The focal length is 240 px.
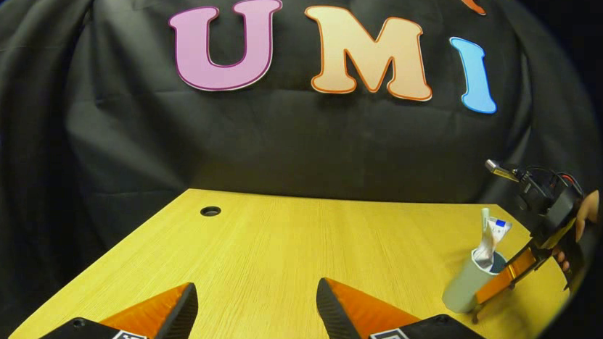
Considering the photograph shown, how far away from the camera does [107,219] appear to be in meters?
0.64

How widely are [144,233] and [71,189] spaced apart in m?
0.53

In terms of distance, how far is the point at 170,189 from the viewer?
648 millimetres

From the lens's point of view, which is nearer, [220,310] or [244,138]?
[220,310]

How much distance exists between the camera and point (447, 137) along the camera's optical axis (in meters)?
0.61

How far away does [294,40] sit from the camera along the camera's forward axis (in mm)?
537

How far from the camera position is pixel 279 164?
0.65 meters

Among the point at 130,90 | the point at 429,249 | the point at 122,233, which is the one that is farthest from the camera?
the point at 122,233

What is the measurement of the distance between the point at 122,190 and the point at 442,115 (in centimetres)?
106.1

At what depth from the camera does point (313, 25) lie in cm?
52.5

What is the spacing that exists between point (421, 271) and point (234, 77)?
2.198 ft

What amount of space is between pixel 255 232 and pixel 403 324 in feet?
1.42

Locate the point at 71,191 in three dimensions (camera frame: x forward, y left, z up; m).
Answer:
(0.546, 0.852, -0.077)

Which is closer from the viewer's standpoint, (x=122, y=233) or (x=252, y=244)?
(x=252, y=244)

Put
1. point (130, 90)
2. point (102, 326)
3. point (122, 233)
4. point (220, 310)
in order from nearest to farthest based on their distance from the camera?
1. point (102, 326)
2. point (220, 310)
3. point (130, 90)
4. point (122, 233)

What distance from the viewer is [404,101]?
584mm

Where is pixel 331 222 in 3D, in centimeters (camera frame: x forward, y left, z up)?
(54.7, -7.5, -14.2)

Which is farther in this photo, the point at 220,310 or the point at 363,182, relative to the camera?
the point at 363,182

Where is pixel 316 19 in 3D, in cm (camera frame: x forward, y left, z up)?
(51.7, -6.7, 47.2)

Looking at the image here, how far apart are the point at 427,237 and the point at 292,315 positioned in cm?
38.7

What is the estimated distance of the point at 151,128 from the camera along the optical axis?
22.60 inches

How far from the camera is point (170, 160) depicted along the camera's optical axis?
617 mm

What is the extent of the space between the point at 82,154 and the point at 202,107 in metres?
0.51
